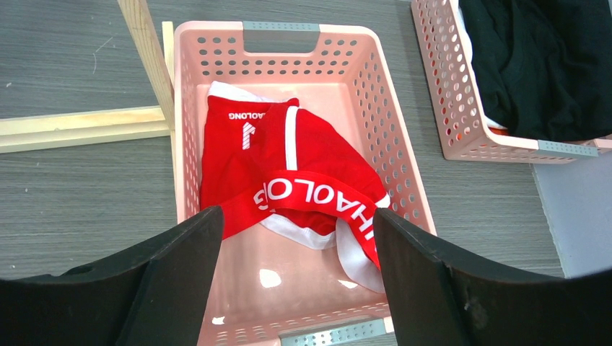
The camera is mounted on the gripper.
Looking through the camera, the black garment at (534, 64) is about 40.5 cm away.
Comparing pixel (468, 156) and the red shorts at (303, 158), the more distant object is pixel (468, 156).
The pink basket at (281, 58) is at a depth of 35.2 cm.
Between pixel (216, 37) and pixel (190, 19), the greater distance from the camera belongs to pixel (190, 19).
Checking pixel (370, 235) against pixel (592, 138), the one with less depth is pixel (370, 235).
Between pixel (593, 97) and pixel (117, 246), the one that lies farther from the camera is pixel (593, 97).
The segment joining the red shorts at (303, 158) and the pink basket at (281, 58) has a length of 14.1 cm.
